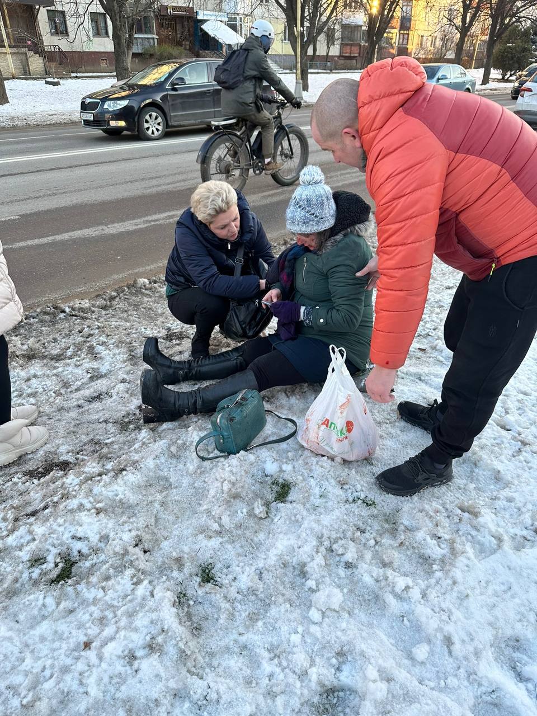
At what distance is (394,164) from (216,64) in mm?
13932

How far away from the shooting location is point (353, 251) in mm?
2668

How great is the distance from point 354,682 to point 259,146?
24.8ft

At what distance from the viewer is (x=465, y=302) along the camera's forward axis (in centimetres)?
243

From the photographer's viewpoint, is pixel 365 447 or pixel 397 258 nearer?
pixel 397 258

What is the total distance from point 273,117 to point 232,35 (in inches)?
1280

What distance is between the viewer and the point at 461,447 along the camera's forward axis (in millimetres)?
2275

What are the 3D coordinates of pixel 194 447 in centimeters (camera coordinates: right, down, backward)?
(-39, 47, -269)

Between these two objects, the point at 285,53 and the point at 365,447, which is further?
the point at 285,53

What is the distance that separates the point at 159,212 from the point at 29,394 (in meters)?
4.42

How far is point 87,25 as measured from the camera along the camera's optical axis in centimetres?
3406

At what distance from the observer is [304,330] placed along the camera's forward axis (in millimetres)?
2988

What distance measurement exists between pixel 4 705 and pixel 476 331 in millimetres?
2083

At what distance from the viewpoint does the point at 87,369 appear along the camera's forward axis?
3543mm

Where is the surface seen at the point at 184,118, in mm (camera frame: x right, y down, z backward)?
(-2198, -6301, -13297)

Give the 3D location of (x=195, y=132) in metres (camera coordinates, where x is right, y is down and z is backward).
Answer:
(-2.05, -6.32, -14.20)

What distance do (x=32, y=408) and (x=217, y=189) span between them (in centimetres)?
175

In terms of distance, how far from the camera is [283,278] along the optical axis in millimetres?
3049

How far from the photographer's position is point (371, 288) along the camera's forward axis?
275 cm

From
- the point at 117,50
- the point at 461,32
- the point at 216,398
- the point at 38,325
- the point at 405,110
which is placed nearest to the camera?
the point at 405,110

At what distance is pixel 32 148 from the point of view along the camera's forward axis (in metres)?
11.9

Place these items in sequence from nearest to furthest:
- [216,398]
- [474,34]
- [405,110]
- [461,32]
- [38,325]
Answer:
[405,110] < [216,398] < [38,325] < [461,32] < [474,34]

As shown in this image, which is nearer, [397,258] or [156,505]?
[397,258]
